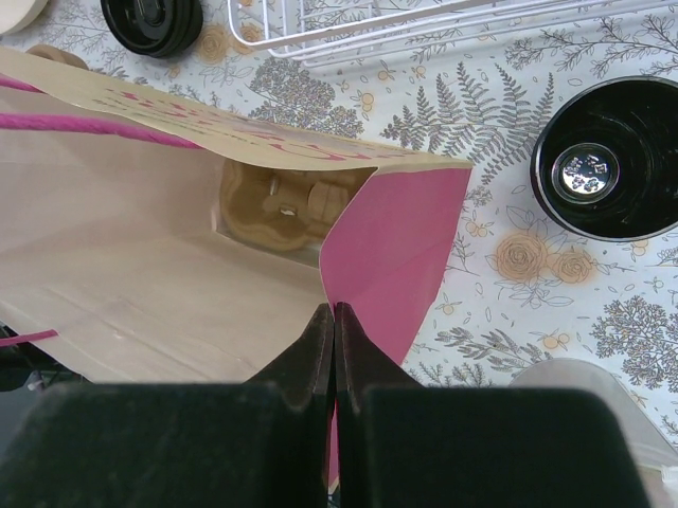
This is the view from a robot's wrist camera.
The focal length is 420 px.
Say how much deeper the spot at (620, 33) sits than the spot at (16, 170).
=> 10.6 cm
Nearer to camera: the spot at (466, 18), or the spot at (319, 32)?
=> the spot at (319, 32)
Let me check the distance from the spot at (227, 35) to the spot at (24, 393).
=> 54.8 cm
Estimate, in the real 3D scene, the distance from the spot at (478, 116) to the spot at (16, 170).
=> 32.6 cm
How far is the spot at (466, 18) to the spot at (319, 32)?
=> 15.4 cm
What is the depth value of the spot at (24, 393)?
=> 57.3 cm
